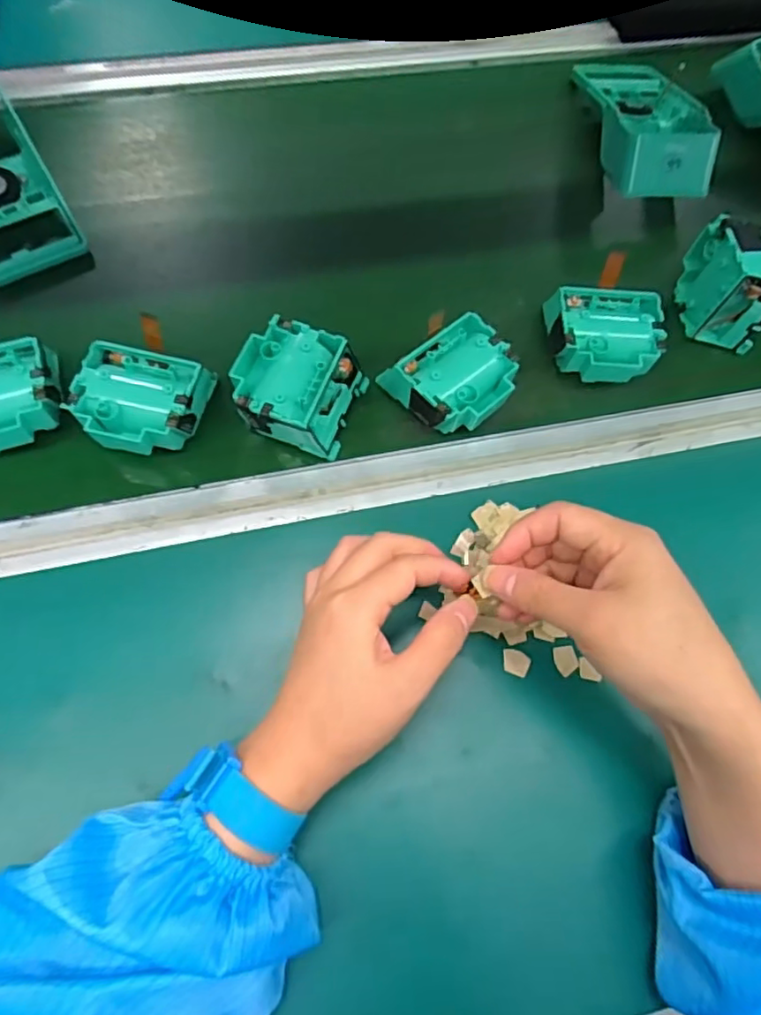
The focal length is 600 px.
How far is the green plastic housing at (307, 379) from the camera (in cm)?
41.0
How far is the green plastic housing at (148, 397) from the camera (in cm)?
40.1
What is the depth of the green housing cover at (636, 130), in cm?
52.5
